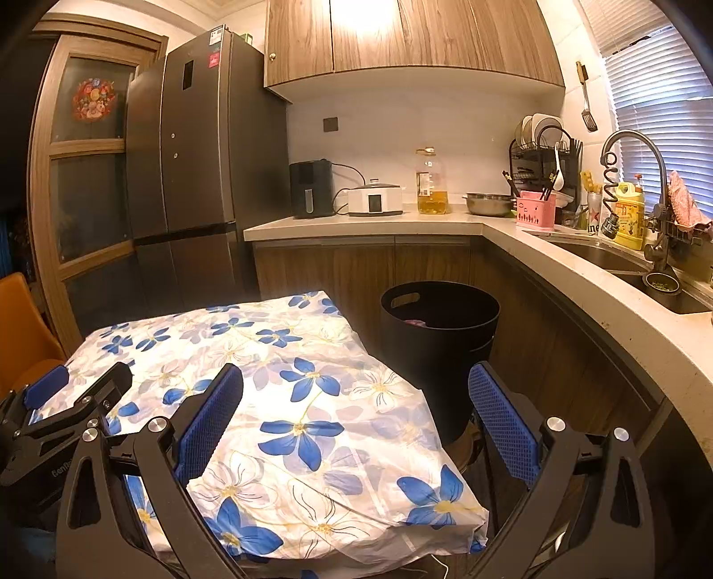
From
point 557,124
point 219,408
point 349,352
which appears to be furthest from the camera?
point 557,124

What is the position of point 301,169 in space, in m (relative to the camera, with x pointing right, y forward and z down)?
(-0.270, 1.292, -0.620)

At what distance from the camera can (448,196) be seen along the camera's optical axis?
143.3 cm

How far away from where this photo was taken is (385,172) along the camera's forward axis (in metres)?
1.447

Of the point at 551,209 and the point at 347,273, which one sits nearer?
the point at 551,209

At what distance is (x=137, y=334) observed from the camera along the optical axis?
20.90 inches

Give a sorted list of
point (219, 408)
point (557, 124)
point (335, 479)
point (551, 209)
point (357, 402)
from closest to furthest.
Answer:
point (219, 408), point (335, 479), point (357, 402), point (551, 209), point (557, 124)

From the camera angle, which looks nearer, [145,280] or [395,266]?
[395,266]

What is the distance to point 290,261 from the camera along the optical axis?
1.138 m

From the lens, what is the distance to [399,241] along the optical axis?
1030 millimetres

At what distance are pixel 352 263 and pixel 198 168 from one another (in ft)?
2.514

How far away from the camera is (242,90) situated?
36.22 inches

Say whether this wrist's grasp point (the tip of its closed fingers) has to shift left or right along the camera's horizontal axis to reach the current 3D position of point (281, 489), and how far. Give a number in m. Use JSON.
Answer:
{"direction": "left", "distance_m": 0.083}

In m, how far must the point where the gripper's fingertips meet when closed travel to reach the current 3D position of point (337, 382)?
0.295

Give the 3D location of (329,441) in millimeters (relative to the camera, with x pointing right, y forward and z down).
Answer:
(-30, 299, 182)

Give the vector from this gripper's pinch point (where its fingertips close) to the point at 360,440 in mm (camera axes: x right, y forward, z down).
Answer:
(6, 169, 144)

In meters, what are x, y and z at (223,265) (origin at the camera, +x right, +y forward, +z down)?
(-0.543, 1.052, -0.108)

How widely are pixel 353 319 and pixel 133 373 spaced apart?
89.7 cm

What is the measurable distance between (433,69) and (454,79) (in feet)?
0.565

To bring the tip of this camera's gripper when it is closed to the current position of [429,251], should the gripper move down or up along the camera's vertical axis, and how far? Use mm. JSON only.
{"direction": "up", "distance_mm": 188}

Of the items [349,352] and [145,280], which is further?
[145,280]

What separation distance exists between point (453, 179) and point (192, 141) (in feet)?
4.387

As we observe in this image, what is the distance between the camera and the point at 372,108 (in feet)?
4.358

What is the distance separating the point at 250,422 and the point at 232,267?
85.3 centimetres

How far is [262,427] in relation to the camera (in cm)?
31.7

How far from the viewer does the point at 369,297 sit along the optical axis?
1130 millimetres

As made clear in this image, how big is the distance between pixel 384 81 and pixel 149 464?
5.186ft
